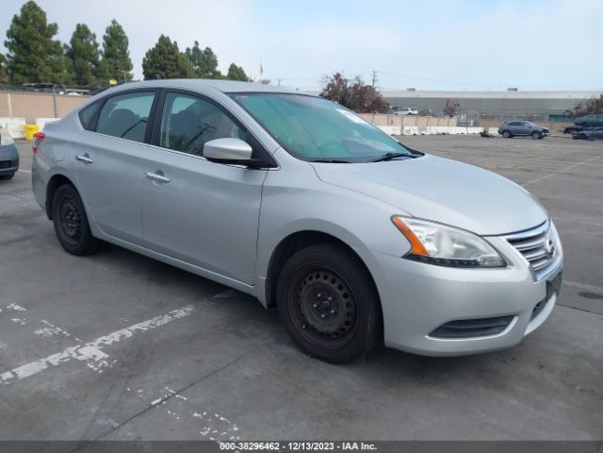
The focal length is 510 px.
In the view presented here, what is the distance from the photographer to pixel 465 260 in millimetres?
2662

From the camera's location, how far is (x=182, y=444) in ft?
7.83

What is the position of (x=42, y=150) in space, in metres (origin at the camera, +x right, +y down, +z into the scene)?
(-2.59, -0.76, 5.09)

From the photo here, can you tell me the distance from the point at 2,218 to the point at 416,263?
19.4ft

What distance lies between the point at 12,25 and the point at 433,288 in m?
48.0

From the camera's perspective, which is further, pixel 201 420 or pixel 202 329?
pixel 202 329

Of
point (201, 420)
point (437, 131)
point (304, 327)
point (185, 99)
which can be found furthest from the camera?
point (437, 131)

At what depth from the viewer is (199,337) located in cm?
346

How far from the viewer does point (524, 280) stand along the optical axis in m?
2.73

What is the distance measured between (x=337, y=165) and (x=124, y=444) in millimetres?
1947

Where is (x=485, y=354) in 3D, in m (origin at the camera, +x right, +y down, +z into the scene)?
(1.21, 0.84, 3.35)

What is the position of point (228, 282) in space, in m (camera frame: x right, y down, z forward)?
(-0.51, 0.39, 3.58)

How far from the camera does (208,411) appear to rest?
104 inches

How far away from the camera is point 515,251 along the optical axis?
9.06 ft

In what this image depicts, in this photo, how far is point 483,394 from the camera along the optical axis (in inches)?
113

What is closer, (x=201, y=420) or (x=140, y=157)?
(x=201, y=420)

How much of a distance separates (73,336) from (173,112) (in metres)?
1.81

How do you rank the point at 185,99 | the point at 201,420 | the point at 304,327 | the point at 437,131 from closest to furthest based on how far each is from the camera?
1. the point at 201,420
2. the point at 304,327
3. the point at 185,99
4. the point at 437,131

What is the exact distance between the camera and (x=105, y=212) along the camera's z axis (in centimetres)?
441

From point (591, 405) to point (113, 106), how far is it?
4.31 m

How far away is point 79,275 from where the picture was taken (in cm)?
455

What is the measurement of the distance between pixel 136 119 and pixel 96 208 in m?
0.87
